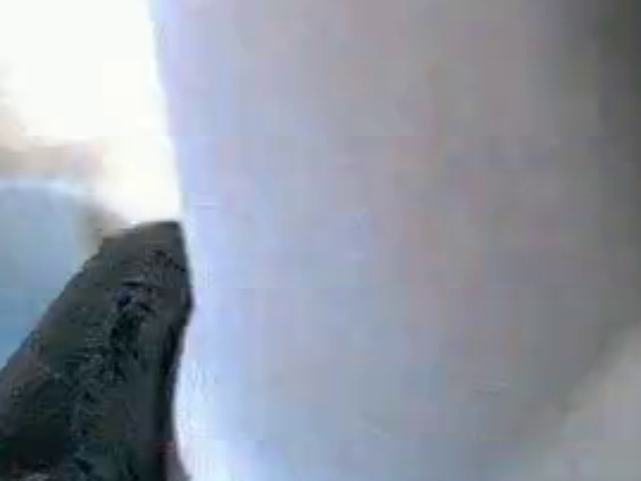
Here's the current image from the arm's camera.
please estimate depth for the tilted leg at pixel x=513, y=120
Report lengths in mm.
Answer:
46 millimeters.
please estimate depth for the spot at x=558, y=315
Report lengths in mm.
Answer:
53 millimeters.
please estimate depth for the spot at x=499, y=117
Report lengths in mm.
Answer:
46 millimeters.
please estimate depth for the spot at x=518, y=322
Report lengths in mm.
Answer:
54 millimeters.
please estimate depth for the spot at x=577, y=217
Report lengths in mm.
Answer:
49 millimeters.
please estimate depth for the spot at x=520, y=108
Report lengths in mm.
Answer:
45 millimeters.
